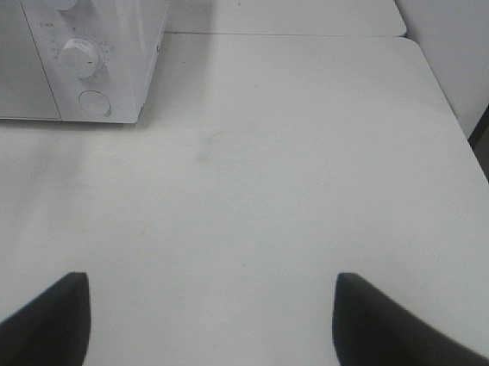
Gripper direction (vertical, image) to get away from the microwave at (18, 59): down.
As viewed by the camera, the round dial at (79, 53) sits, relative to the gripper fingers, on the left.
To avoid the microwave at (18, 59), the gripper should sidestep right.
